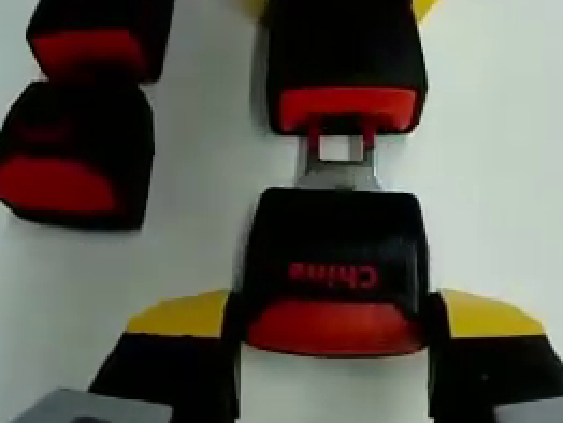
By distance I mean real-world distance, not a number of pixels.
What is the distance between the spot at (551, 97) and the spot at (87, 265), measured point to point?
18.7cm.
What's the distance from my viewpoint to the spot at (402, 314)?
11.3cm.
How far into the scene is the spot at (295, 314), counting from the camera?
11.5cm.
